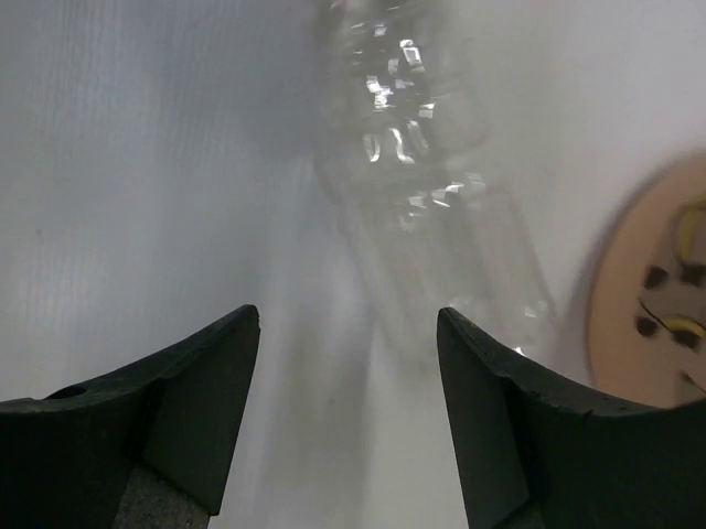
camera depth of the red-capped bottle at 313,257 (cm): not in view
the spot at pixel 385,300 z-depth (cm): 21.6
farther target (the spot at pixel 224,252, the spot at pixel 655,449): spot at pixel 224,252
